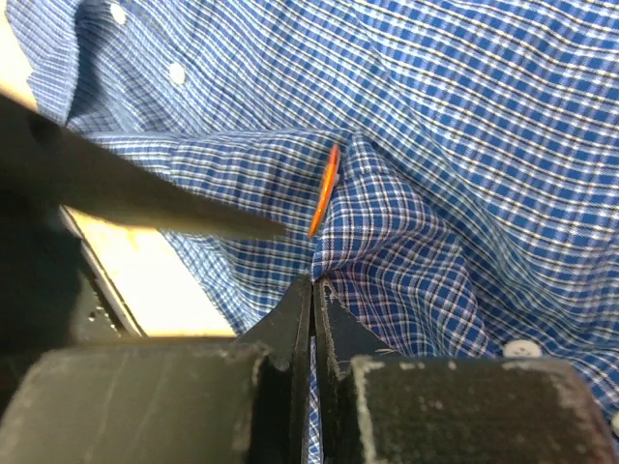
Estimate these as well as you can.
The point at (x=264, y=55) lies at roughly 21.5 cm from the camera.
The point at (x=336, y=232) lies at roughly 14.0 cm from the camera.
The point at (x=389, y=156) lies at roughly 18.1 cm from the camera.
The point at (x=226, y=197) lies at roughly 18.9 cm from the camera.
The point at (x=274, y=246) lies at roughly 19.4 cm from the camera.
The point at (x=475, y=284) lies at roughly 16.4 cm from the camera.
